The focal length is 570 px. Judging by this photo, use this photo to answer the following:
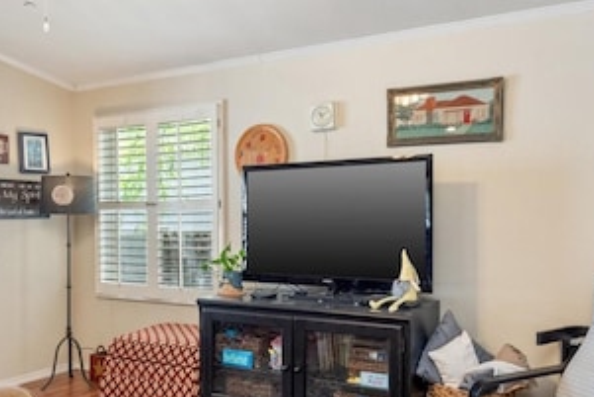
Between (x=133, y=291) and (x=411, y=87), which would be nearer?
(x=411, y=87)

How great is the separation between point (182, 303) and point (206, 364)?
0.88m

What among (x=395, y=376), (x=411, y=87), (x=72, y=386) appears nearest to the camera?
(x=395, y=376)

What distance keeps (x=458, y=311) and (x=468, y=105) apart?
1199mm

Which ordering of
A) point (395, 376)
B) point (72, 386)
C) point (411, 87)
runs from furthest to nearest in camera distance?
point (72, 386)
point (411, 87)
point (395, 376)

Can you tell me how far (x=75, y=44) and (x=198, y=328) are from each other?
7.06ft

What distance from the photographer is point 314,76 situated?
12.6ft

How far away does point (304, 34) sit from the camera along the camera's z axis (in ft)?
12.0

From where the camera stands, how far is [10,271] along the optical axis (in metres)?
4.29

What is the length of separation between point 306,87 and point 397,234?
1245mm

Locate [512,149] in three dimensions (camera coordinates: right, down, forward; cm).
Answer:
(121, -27, 329)

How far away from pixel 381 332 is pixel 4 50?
336cm

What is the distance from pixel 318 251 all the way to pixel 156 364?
1.33 meters

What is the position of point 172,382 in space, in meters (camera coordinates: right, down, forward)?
(-0.81, 1.20, 3.62)

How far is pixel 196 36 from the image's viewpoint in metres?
3.76

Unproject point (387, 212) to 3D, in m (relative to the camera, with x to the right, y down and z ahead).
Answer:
(0.50, 0.08, 3.23)

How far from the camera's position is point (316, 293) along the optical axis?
11.7 feet

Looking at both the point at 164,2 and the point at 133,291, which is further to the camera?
the point at 133,291

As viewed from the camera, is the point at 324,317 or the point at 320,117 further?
the point at 320,117

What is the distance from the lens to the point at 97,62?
4304 mm

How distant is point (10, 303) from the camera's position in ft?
14.0

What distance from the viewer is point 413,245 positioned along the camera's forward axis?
3147 mm

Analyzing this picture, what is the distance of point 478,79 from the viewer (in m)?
3.37
